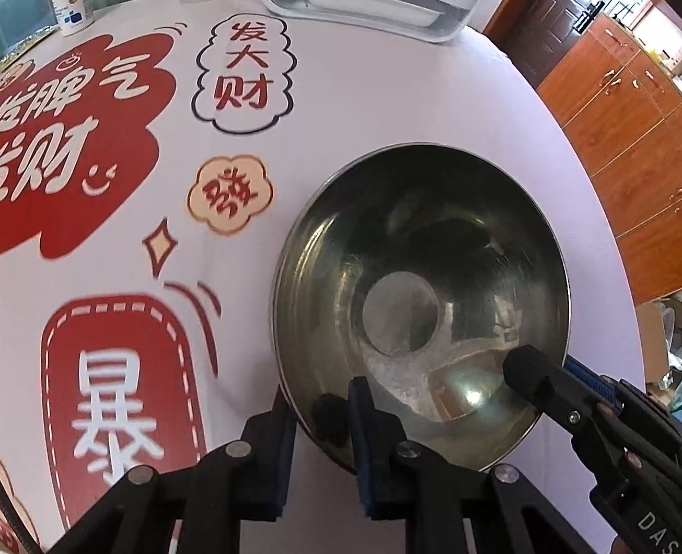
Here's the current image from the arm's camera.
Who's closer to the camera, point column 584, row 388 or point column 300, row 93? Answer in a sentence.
In the comparison between point column 584, row 388 and point column 300, row 93, the closer to the camera is point column 584, row 388.
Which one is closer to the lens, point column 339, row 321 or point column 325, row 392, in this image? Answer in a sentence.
From the camera's viewpoint, the closer of point column 339, row 321 and point column 325, row 392 is point column 325, row 392.
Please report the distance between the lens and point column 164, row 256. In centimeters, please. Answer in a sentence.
Along the camera's viewing axis, point column 164, row 256 is 15 centimeters out.
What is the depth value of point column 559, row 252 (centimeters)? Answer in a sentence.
The estimated depth of point column 559, row 252 from the camera is 11 centimeters.
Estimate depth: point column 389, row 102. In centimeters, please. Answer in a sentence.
The estimated depth of point column 389, row 102 from the camera is 24 centimeters.
